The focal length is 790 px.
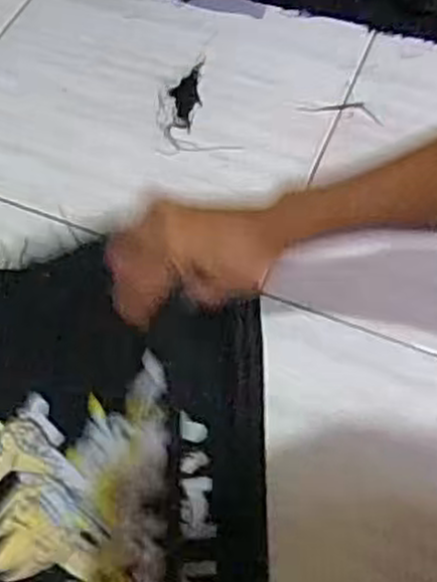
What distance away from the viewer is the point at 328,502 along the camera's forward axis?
0.64m

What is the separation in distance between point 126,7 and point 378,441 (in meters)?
0.59

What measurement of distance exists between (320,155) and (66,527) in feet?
1.46

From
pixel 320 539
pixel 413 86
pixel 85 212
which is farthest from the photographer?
pixel 413 86

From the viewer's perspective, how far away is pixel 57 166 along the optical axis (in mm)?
789

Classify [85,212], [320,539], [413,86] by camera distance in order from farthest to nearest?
[413,86]
[85,212]
[320,539]

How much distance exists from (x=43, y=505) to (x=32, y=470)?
3.0 centimetres

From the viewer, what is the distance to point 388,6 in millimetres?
911

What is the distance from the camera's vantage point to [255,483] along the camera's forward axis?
2.032 ft

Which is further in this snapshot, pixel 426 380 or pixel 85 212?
pixel 85 212

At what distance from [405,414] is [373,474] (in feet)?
0.19

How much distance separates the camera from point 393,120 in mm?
844

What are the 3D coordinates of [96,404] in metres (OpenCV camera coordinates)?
(-0.094, 0.086, 0.597)

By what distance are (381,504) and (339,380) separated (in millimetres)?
101

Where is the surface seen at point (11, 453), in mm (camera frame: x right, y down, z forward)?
(-160, 125, 598)

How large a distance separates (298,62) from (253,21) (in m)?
0.09

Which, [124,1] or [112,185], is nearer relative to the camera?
[112,185]

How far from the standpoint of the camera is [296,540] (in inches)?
24.43

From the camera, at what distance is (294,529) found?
624mm

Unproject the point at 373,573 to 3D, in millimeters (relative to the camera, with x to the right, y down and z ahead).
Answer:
(113, 210, 616)

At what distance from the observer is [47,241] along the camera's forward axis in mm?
731

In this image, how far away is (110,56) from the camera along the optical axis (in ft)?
2.88
